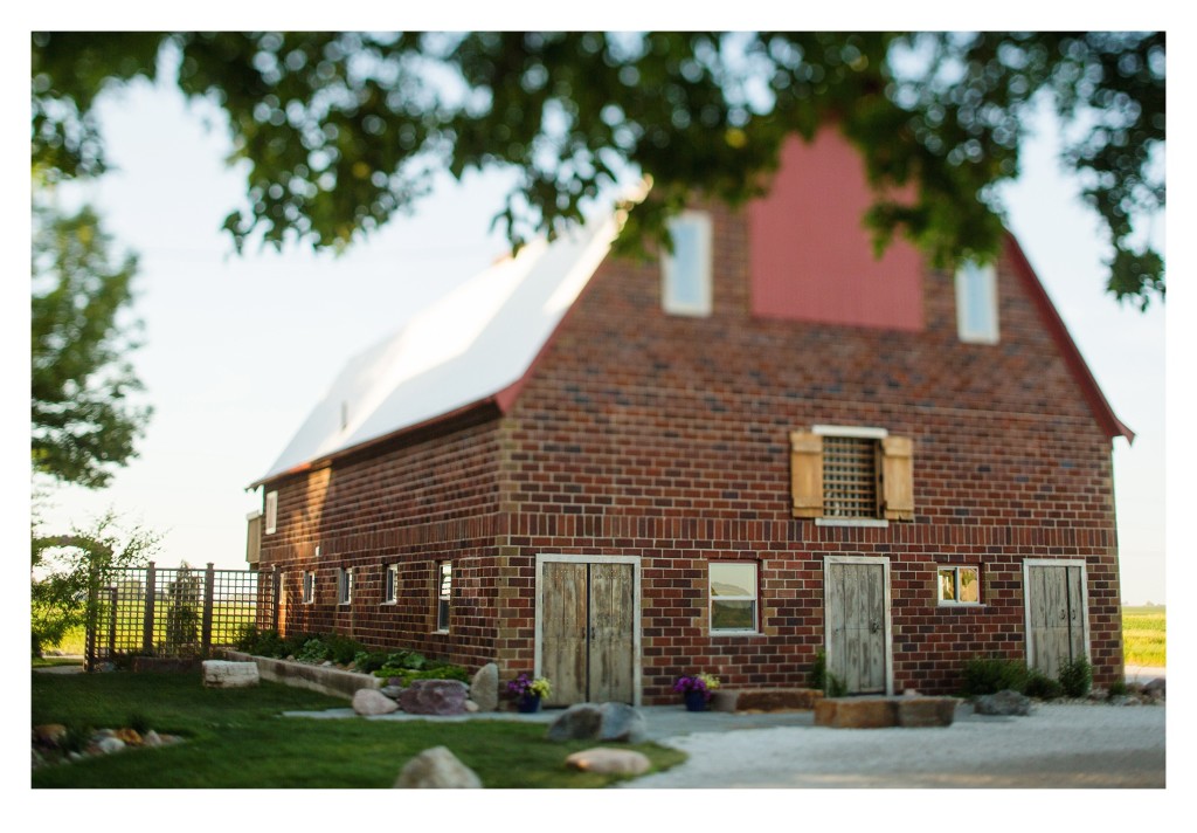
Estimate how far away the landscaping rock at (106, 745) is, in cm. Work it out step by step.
Opposite edges: (92, 744), (125, 745)
Actual span ≈ 30.3 cm
Apparent span = √((125 − 92)² + (745 − 744)²) = 33 px
Focal length ≈ 1350 px
Distance = focal length × actual span / apparent span = 1350 × 30.3 / 33 = 1239.5 cm
